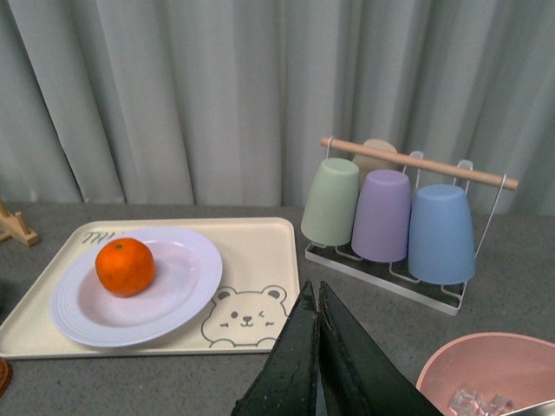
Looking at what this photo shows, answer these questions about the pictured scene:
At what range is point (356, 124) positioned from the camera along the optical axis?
2.101 feet

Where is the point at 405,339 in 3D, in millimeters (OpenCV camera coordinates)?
(158, 158, 425)

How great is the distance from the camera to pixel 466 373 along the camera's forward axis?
328 mm

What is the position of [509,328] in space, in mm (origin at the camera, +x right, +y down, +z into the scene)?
(296, 148, 436)

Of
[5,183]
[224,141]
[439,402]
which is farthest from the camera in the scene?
[5,183]

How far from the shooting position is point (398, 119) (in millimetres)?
605

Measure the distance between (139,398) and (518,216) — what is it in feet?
2.314

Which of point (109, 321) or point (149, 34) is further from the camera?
point (149, 34)

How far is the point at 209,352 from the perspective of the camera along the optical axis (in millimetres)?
404

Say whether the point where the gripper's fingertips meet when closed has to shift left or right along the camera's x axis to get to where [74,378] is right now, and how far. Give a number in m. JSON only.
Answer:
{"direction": "left", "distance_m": 0.238}

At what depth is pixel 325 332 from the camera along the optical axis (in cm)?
8.1

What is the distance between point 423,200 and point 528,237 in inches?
12.94

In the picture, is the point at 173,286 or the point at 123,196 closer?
the point at 173,286

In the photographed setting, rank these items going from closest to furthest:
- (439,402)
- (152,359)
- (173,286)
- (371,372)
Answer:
(371,372) < (439,402) < (152,359) < (173,286)

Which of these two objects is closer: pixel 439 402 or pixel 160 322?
pixel 439 402

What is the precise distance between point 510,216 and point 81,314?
74.1cm

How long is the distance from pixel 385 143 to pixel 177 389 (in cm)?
43.4

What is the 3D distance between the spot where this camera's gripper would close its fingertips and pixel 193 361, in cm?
35.4

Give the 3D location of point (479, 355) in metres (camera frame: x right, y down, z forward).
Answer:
(0.190, 0.136, 0.322)

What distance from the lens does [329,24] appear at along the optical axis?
1.699 ft

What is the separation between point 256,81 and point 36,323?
470mm

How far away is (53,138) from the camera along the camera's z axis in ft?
2.056

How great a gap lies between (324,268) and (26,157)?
594mm

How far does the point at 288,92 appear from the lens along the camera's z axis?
0.598 m

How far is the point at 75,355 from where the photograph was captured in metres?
0.404

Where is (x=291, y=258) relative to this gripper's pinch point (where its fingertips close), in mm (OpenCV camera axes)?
(14, 52, 451)

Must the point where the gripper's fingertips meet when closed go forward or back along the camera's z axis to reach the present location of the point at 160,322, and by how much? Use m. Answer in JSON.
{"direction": "forward", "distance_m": 0.316}
